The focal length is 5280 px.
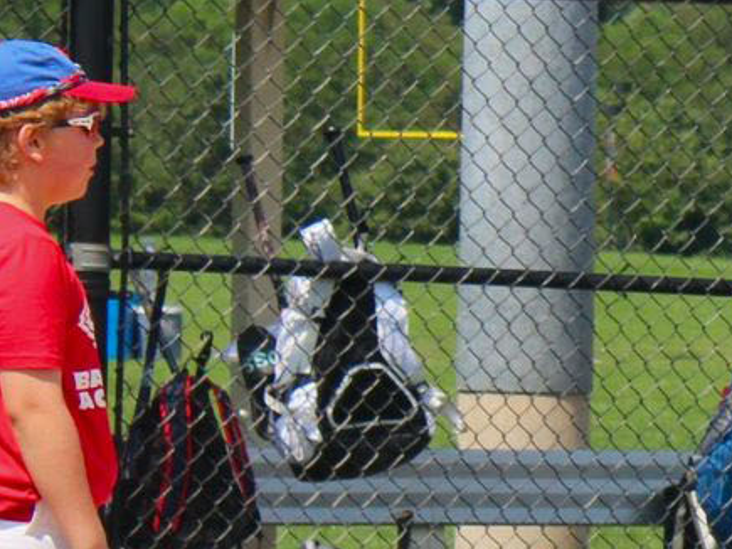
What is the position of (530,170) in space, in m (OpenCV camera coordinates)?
(0.57, -0.36, 18.37)

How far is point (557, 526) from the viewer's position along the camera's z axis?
17.0 m

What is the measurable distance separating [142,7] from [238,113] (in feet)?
68.2

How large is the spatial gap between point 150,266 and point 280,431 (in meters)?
3.02

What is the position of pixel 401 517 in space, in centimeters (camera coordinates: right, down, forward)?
(11, 76, 1661)

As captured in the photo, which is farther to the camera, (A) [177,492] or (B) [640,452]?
(B) [640,452]

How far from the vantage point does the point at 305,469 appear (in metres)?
16.3

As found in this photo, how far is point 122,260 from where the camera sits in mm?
13449

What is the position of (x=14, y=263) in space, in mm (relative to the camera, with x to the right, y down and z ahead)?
(-515, -16, 7787)

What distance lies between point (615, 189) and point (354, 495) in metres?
28.7

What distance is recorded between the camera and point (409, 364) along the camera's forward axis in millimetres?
16558

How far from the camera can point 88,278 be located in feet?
44.1

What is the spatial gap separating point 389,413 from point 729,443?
1.08m

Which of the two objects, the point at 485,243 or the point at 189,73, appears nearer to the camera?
the point at 485,243

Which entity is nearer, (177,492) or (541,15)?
(177,492)

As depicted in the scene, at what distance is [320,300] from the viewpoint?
16608 mm

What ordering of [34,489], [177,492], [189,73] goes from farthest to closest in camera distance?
[189,73]
[177,492]
[34,489]

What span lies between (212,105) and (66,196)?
27984mm

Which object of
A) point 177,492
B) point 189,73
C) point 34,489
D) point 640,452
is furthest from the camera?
point 189,73

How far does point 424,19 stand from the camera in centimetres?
3822

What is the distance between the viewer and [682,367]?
54.8 m

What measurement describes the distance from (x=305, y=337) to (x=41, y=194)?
831 centimetres

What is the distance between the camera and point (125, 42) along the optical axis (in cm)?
1353
